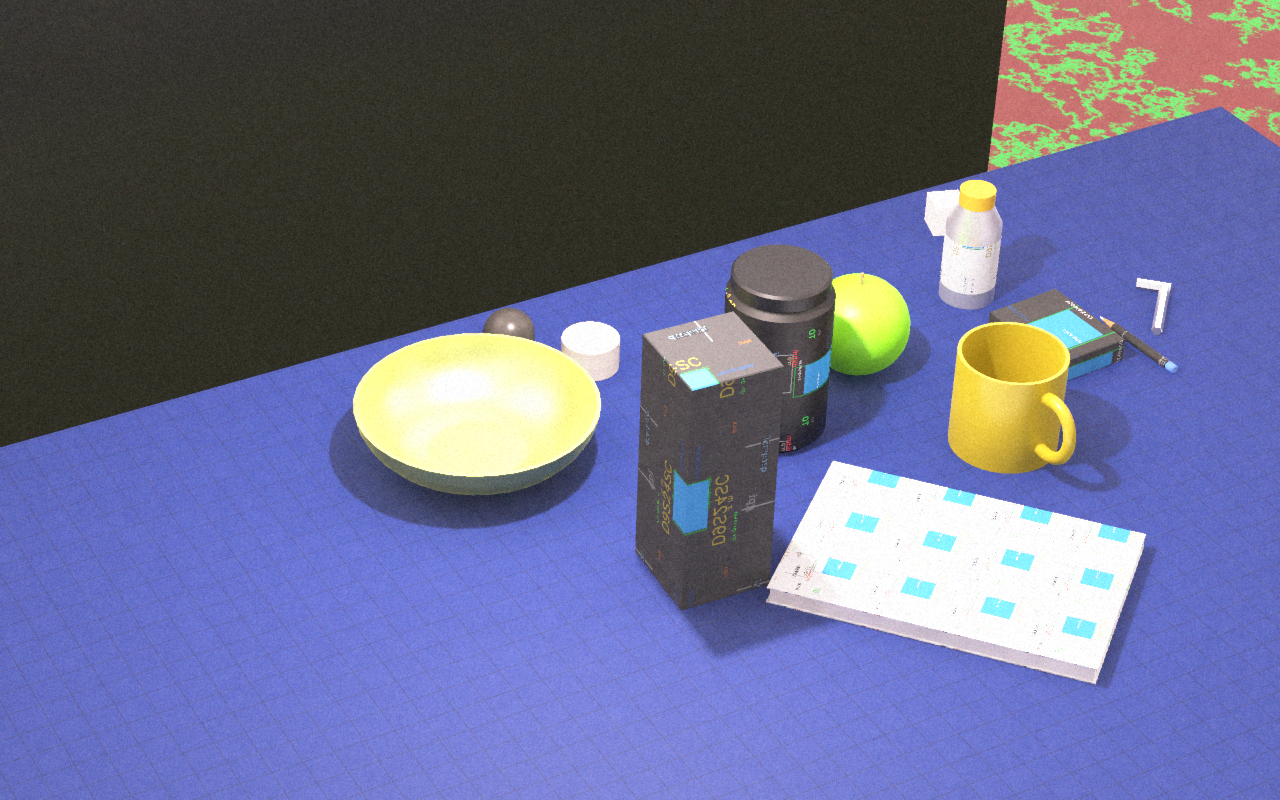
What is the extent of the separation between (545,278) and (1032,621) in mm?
948

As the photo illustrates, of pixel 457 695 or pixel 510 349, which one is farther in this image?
pixel 510 349

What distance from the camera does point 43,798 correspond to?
73.02 inches

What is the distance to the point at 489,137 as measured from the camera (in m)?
2.706

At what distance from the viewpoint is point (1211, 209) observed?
2511 millimetres

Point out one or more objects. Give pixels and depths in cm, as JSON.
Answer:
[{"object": "bottle", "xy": [971, 248], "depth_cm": 233.2}, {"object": "book", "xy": [959, 571], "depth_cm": 205.5}]

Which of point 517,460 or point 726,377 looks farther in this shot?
point 517,460

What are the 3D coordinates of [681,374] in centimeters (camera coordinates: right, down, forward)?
(2.9, -1.8, 193.3)

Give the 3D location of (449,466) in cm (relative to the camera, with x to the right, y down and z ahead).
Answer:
(-14.6, 5.1, 215.9)

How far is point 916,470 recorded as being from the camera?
2179mm

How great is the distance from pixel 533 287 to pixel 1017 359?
74.3 centimetres

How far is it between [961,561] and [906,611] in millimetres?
74

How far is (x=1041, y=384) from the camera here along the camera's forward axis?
2134mm

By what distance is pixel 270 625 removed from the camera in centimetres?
200.5

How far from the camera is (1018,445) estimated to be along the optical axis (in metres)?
2.163

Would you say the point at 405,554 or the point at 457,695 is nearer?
the point at 457,695

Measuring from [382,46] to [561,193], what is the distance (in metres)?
0.282

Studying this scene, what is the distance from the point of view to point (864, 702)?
76.99 inches
